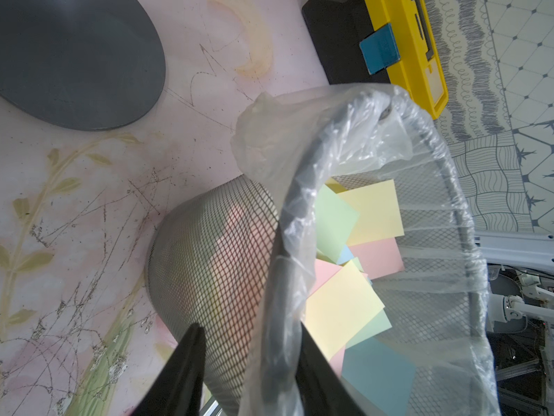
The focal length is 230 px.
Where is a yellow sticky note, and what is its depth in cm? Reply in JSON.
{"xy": [373, 200], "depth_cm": 21.1}
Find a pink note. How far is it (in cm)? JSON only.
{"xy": [378, 254], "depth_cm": 22.5}
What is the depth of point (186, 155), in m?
0.336
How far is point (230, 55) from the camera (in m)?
0.396
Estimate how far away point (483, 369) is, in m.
0.176
